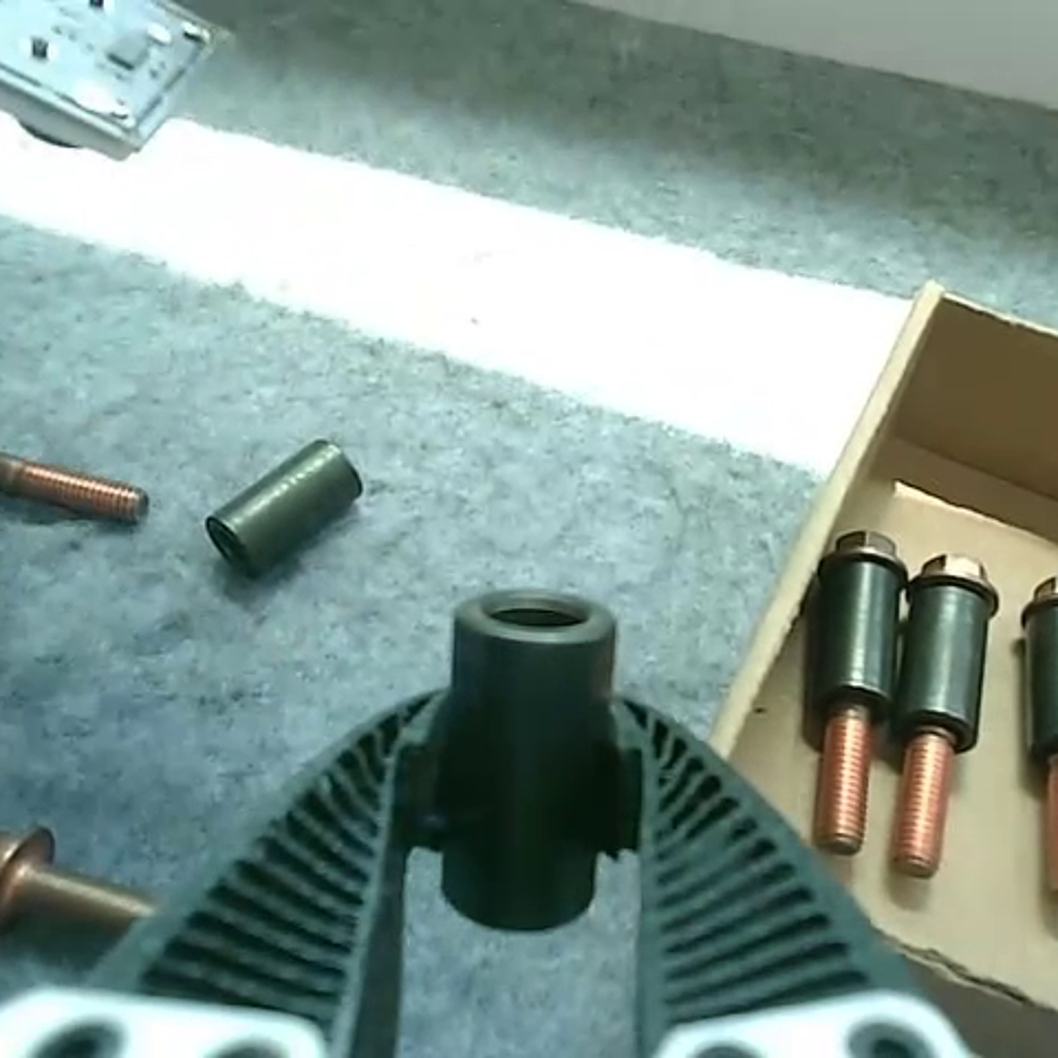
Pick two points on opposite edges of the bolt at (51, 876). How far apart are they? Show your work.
True size ≈ 1.6 cm
Endpoints: (50, 831), (53, 915)
Apparent size = √((53 - 50)² + (915 - 831)²) = 84 px
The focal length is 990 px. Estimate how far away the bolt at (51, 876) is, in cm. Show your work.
Depth = focal length · true size / apparent size = 990 · 1.6 / 84 = 18.9 cm
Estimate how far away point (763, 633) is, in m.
0.178
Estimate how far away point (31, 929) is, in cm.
18.6
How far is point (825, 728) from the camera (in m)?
0.219
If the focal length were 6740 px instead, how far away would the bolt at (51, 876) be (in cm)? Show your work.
Depth = focal length · true size / apparent size = 6740 · 1.6 / 84 = 128.4 cm
